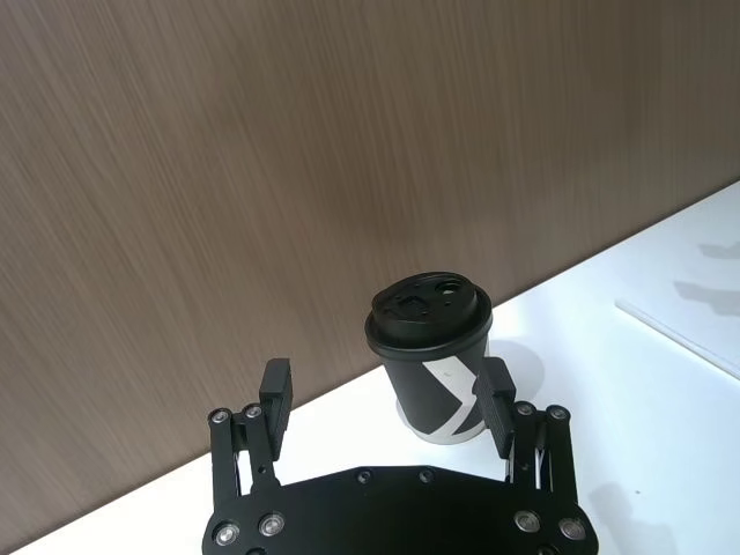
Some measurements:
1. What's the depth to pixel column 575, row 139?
Approx. 463mm
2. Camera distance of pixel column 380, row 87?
Approx. 362mm
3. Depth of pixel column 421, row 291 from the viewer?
Approx. 320mm
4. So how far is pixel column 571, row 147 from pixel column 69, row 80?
Approx. 435mm
